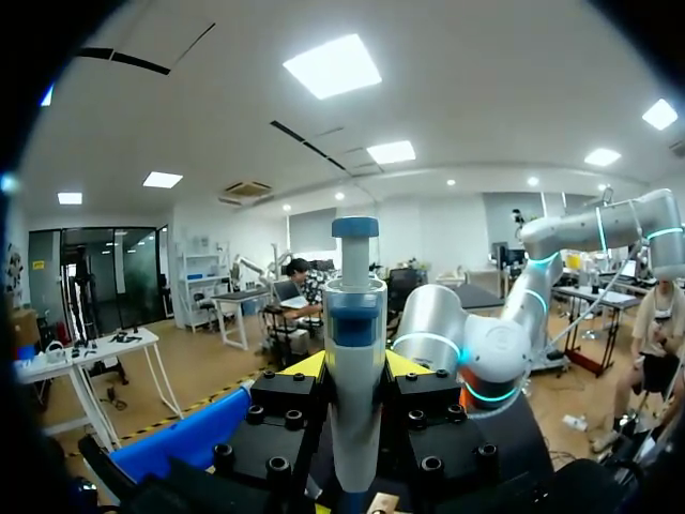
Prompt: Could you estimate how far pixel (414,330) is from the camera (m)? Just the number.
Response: 0.28

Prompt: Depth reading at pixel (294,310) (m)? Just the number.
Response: 2.06

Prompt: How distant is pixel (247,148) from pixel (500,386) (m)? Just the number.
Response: 3.06

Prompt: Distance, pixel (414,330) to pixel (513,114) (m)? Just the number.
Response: 2.70

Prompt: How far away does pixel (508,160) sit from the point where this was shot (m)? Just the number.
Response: 2.76

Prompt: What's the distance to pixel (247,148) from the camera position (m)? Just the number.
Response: 2.32

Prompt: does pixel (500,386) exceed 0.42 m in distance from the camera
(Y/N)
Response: N

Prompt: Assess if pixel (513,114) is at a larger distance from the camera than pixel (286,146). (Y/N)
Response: N

